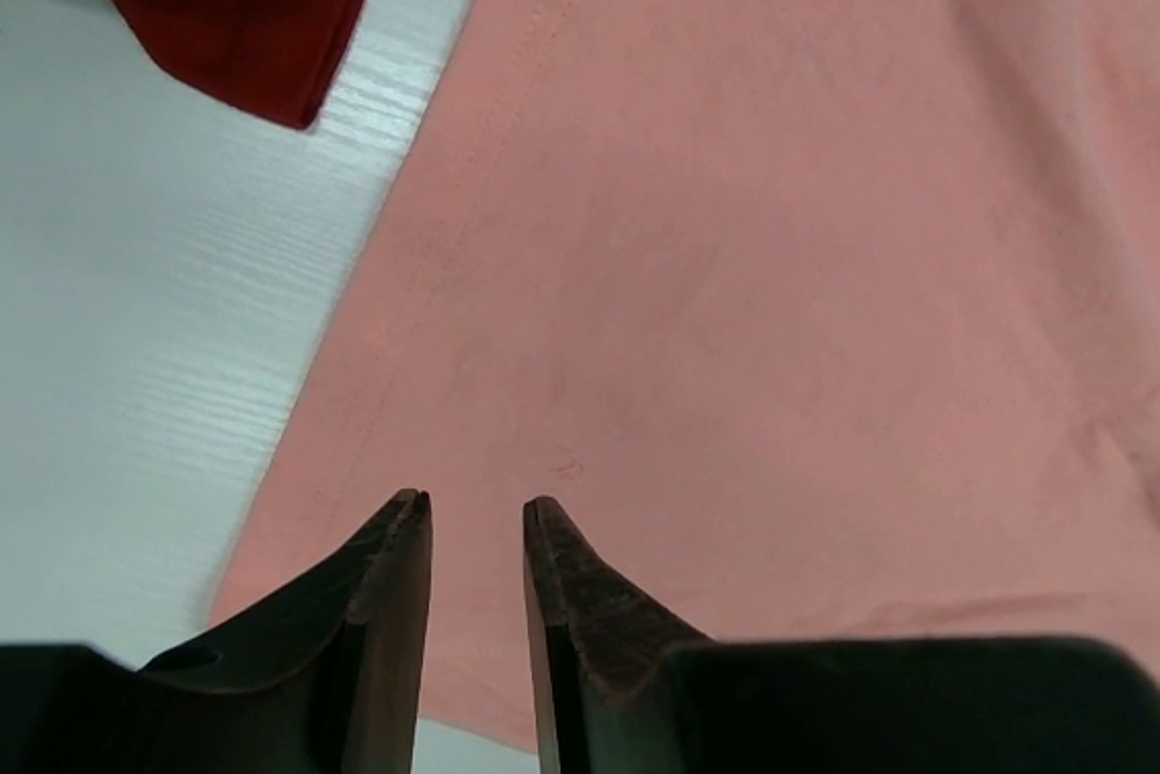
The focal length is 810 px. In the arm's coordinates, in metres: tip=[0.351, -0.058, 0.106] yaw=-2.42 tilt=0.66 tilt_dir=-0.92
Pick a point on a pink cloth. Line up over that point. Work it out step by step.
Pink cloth: at (760, 259)
Going straight down, the gripper lands at: (474, 403)
Gap right in the image ~ 0.083 m
Gap up in the image ~ 0.040 m
Image right, in the arm's axes = (cos(yaw), sin(yaw)) = (cos(-2.42), sin(-2.42)) = (-0.751, -0.661)
Image up, in the arm's axes = (-sin(yaw), cos(yaw)) = (0.661, -0.751)
Move = gap right * image right + gap up * image up = 0.083 * (-0.751, -0.661) + 0.040 * (0.661, -0.751) = (-0.036, -0.085) m
Goal = tip + move = (0.351, -0.058) + (-0.036, -0.085) = (0.315, -0.143) m
Distance to move = sqrt((-0.036)**2 + (-0.085)**2) = 0.092 m
Already lined up (within 0.02 m)? 0.092 >= 0.02, so no
